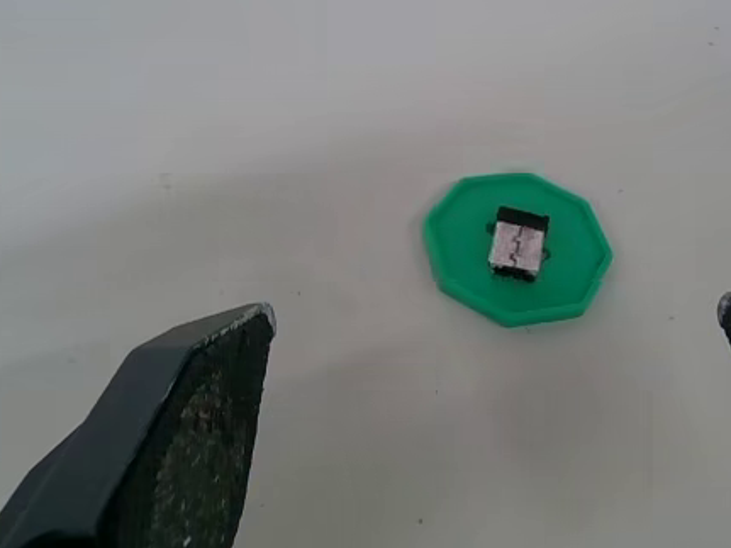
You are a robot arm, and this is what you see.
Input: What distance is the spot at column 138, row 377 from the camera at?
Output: Its depth is about 7.2 centimeters.
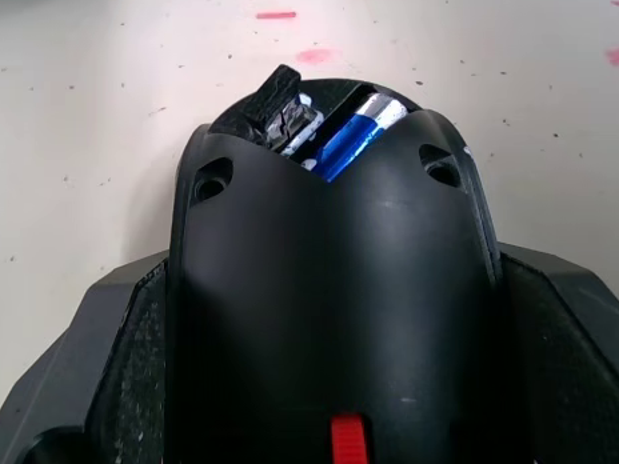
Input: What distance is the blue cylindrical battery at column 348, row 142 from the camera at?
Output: Its depth is about 9.9 centimeters.
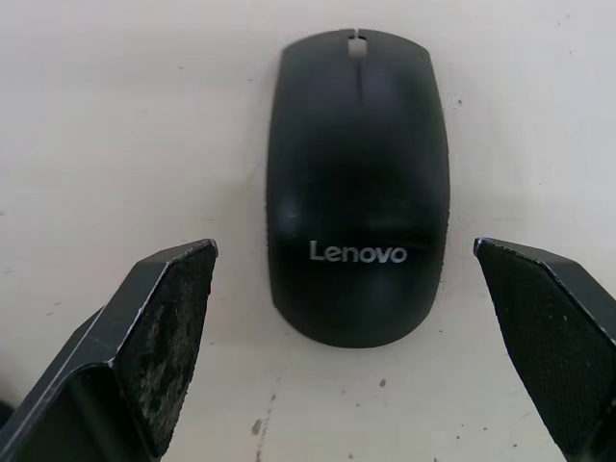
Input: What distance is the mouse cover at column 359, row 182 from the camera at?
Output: Its depth is about 10.7 centimeters.
